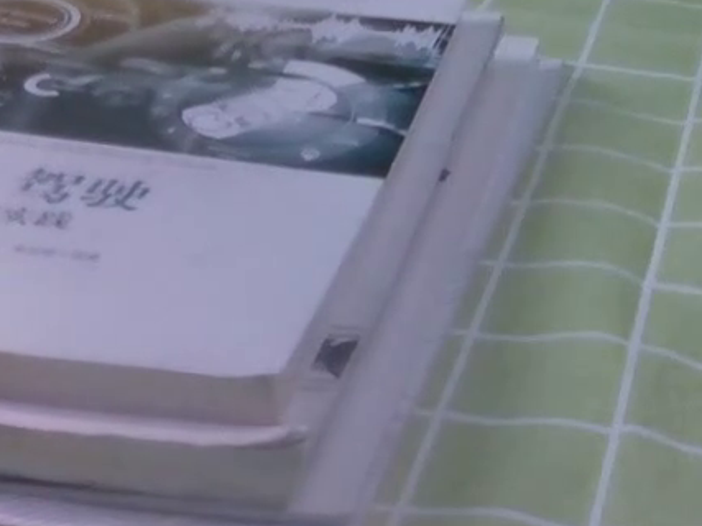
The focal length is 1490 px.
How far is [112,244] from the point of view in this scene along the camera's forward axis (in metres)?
0.411

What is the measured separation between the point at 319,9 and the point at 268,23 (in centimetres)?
2.1

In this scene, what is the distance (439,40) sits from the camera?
511 millimetres

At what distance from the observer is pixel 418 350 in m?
0.400

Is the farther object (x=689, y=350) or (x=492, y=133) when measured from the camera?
(x=492, y=133)

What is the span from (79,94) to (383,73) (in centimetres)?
9.2

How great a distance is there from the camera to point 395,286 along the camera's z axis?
415 mm

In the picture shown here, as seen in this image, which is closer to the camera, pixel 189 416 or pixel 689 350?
pixel 189 416

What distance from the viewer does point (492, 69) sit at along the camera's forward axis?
0.529 meters

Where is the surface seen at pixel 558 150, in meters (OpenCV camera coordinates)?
(0.070, -0.039, 0.512)

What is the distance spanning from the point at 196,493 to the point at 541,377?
0.097 metres

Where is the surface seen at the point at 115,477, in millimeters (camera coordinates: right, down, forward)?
(-52, 49, 356)

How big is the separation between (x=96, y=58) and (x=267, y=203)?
10.6 cm

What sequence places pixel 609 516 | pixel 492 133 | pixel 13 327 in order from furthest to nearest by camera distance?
pixel 492 133 > pixel 13 327 > pixel 609 516

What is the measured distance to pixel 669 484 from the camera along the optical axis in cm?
35.4

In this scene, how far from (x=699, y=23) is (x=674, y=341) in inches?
9.49

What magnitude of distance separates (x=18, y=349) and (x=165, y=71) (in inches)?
6.00

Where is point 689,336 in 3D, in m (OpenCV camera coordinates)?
(0.094, 0.020, 0.410)

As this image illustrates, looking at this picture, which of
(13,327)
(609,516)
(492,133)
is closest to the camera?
(609,516)

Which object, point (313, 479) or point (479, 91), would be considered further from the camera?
point (479, 91)

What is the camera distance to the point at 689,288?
433 millimetres

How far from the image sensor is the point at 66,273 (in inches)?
15.69

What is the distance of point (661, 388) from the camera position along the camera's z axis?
389 millimetres
